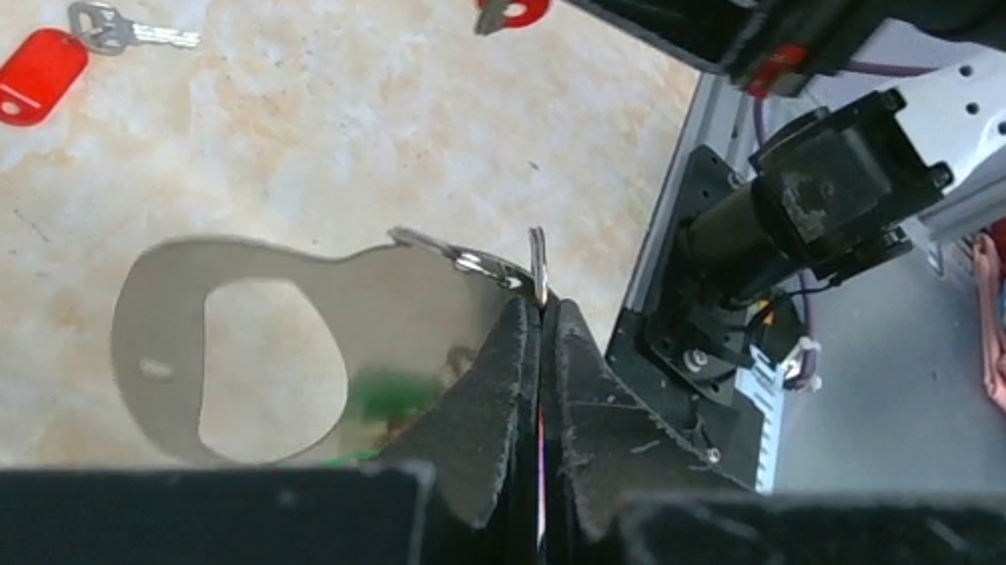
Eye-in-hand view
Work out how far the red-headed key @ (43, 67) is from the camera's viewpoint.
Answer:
The depth is 328 millimetres.
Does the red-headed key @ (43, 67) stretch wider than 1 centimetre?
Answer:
Yes.
